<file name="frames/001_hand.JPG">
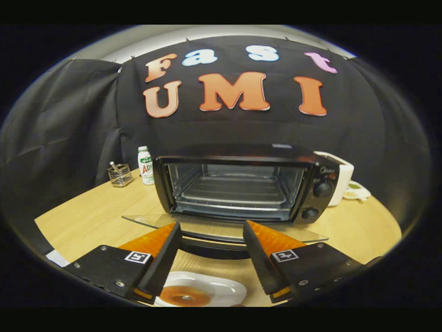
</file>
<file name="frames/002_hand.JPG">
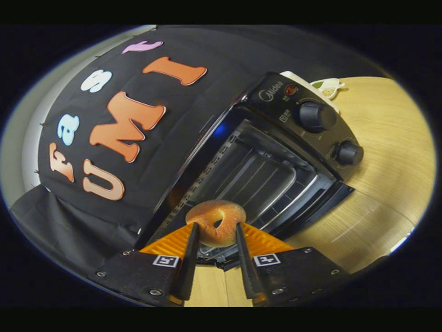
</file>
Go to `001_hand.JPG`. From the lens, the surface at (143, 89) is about 71 cm away.
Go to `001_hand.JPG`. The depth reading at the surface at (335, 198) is 34 cm.
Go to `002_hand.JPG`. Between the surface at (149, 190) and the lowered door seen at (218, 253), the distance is 51 cm.
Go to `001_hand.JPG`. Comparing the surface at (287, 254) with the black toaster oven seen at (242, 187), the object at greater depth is the black toaster oven seen at (242, 187).
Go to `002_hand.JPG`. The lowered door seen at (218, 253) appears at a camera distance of 22 cm.
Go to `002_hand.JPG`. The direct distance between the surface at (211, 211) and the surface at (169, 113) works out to 52 cm.
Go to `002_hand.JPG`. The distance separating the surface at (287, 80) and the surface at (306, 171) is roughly 13 cm.
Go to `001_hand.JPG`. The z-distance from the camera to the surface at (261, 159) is 25 cm.
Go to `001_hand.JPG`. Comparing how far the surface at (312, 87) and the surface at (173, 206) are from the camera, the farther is the surface at (312, 87).
